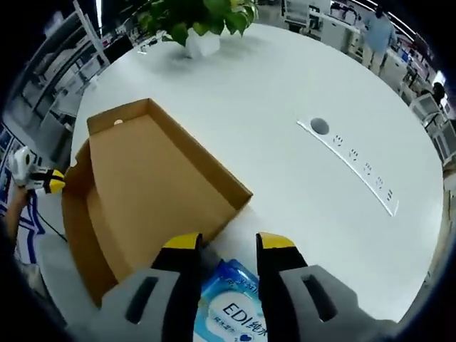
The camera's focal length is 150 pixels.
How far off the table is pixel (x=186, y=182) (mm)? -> 25
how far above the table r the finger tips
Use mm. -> 72
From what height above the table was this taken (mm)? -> 211
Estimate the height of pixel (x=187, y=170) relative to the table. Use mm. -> 18
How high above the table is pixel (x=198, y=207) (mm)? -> 29
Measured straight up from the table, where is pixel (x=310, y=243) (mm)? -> 0
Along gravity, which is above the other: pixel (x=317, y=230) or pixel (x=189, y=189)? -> pixel (x=189, y=189)
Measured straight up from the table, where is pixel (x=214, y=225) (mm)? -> 29
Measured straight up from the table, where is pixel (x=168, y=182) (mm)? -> 36
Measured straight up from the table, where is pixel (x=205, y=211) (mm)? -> 26
